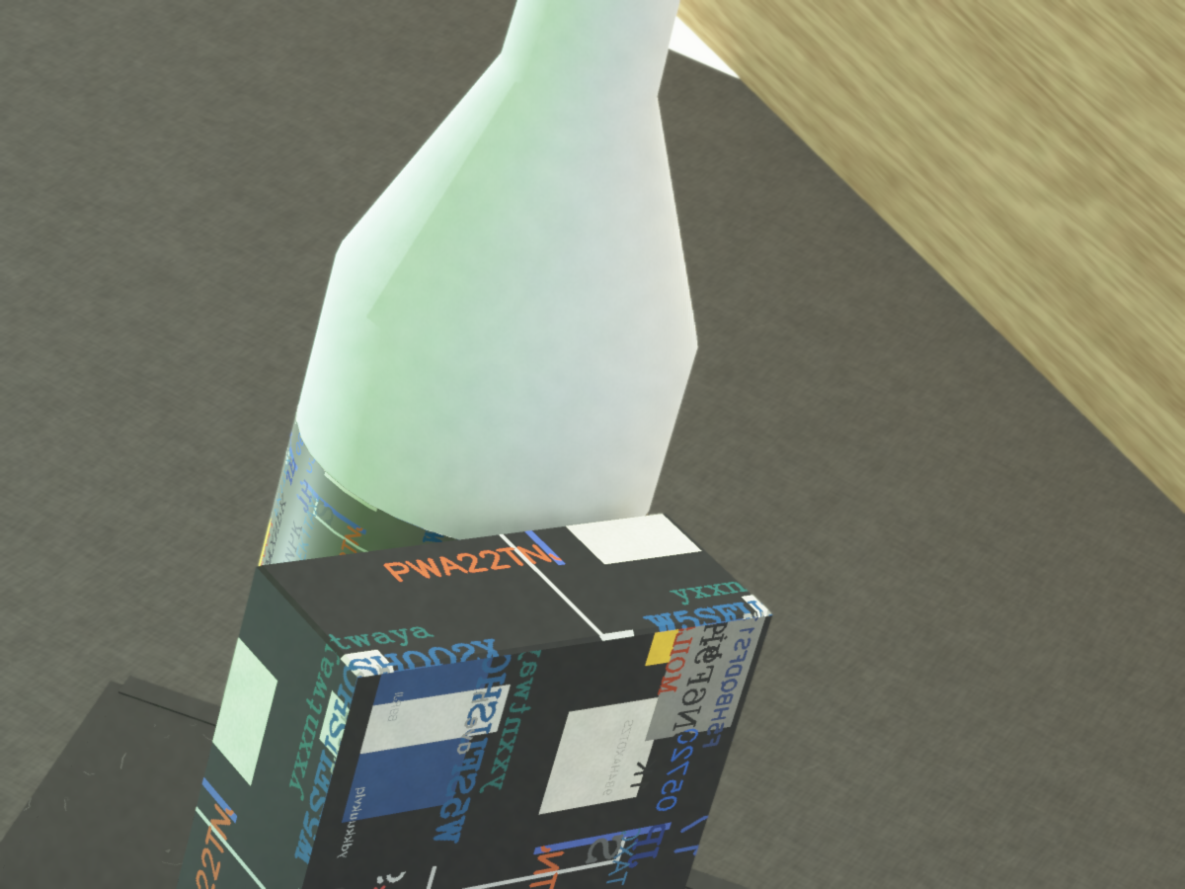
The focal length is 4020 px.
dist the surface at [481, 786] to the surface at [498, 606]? 0.03 m
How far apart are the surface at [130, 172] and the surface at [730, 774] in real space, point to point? 1.26 m
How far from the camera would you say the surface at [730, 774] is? 3.97 m
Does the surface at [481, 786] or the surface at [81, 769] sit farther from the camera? The surface at [81, 769]
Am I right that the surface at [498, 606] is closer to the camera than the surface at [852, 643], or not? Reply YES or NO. YES
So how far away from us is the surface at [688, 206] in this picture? 5.12 m
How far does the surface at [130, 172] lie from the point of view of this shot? 4.80 m
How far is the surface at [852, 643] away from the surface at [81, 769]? 3.31 m
